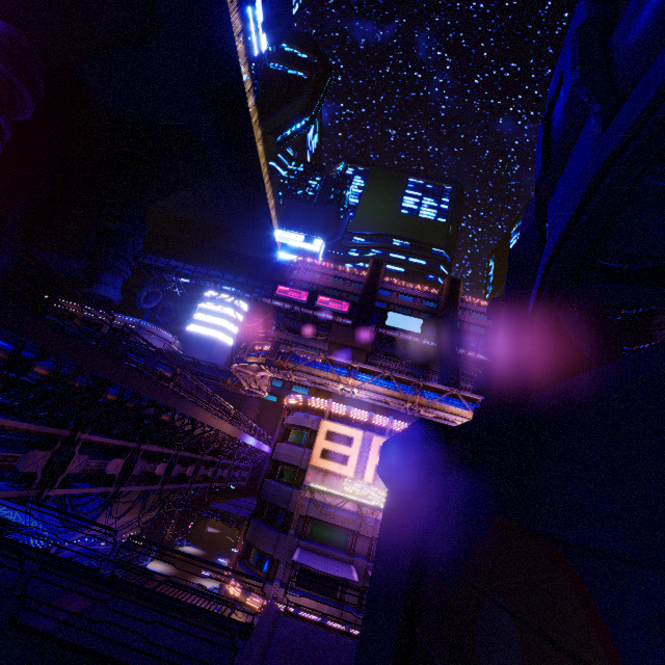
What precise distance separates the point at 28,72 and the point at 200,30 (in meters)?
24.3

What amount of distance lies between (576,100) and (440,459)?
4.10m

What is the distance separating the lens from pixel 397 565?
5293mm

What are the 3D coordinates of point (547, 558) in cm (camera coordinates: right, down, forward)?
(148, 156, 229)

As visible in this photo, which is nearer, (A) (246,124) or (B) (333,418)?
(B) (333,418)

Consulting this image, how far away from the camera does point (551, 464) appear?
2.27 meters

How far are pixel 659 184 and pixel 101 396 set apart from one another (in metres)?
15.8

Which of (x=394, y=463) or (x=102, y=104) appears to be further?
(x=102, y=104)

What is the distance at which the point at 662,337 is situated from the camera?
349 centimetres

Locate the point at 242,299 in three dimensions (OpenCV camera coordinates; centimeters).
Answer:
(-1765, -643, 6531)

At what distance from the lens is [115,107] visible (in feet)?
204

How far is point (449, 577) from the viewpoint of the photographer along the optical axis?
3709 millimetres

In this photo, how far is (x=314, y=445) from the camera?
24.8 metres

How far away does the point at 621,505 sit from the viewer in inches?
65.3

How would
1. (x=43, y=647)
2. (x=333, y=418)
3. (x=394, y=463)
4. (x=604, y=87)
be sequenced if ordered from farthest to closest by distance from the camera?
(x=333, y=418), (x=43, y=647), (x=394, y=463), (x=604, y=87)

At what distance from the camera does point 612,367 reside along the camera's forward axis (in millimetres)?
1956

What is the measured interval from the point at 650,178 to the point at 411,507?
16.5 ft

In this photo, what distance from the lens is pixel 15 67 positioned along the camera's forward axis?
35.5 meters

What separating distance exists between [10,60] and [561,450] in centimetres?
5683

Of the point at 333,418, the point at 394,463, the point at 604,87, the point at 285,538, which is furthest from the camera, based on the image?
the point at 333,418

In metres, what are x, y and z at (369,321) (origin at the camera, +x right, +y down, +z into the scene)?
(6.43, -1.90, 57.94)

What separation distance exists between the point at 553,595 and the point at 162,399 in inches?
641

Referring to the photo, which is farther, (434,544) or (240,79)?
(240,79)
